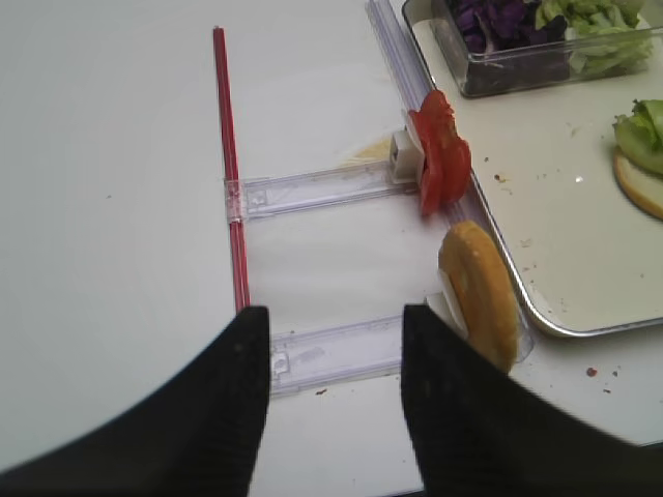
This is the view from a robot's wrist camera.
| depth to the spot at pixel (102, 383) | 33.1 centimetres |
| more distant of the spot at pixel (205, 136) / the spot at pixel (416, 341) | the spot at pixel (205, 136) |
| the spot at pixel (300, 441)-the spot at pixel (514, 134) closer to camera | the spot at pixel (300, 441) |
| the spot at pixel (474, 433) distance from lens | 6.7 centimetres |
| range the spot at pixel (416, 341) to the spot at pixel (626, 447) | 4.3 centimetres |
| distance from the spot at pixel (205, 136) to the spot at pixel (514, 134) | 26.6 centimetres |
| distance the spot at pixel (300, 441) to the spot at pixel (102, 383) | 13.5 centimetres |
